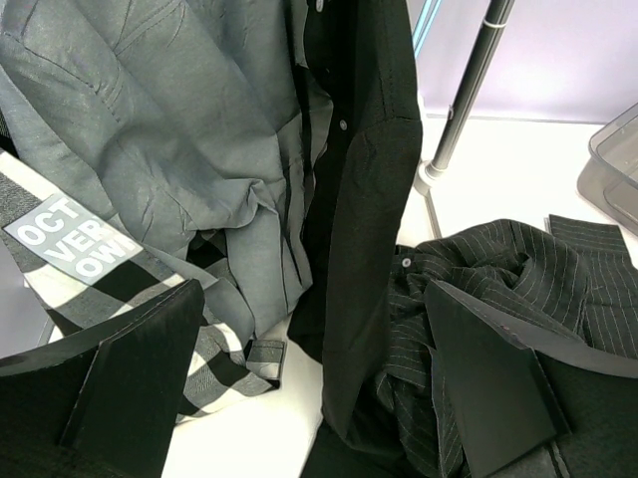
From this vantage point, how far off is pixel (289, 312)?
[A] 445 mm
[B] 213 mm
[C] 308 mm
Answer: [A] 445 mm
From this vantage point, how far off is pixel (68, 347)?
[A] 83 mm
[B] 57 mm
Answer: [A] 83 mm
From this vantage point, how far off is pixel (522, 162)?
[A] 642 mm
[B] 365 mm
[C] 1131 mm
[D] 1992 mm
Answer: [A] 642 mm
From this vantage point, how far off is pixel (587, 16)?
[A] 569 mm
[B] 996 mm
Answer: [A] 569 mm
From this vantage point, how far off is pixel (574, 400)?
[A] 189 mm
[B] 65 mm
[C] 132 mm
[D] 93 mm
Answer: [B] 65 mm
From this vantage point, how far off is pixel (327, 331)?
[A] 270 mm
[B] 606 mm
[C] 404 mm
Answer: [A] 270 mm
